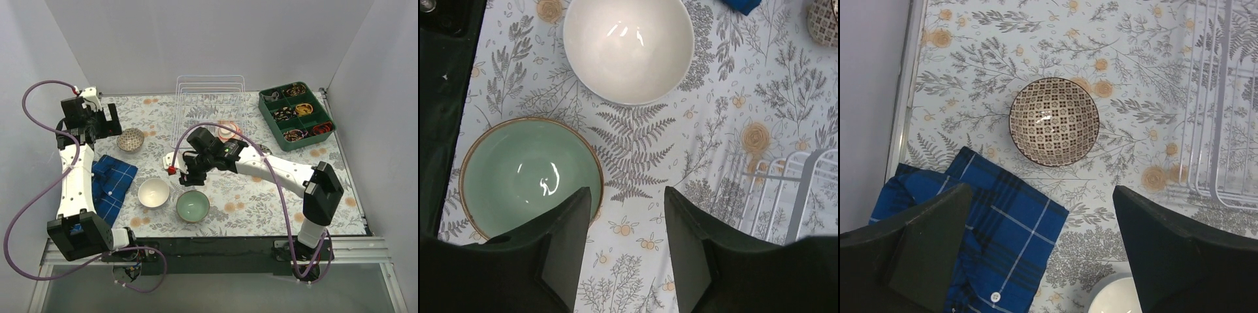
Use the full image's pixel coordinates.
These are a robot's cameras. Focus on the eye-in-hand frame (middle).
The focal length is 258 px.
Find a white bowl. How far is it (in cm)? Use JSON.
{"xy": [627, 49], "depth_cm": 28.3}
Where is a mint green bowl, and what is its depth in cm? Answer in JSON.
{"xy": [528, 175], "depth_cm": 26.9}
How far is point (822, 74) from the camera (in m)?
0.334
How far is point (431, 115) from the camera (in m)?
0.260
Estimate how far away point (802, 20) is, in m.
0.324
